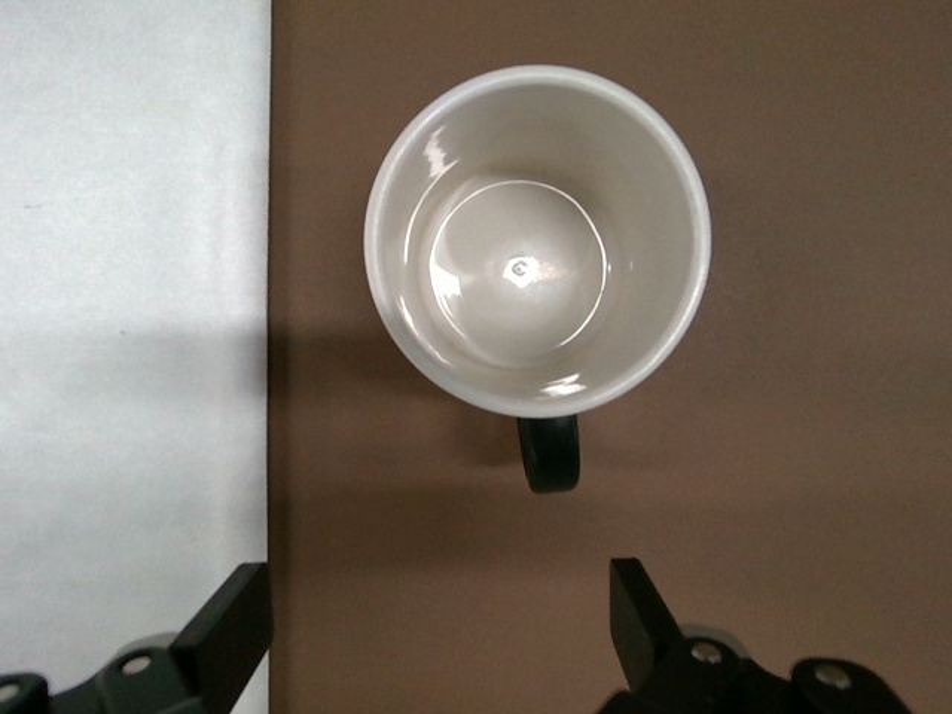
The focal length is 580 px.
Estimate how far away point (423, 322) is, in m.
0.190
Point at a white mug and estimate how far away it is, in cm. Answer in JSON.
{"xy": [537, 229], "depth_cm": 23.5}
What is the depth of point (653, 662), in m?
0.112
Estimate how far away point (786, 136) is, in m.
0.240
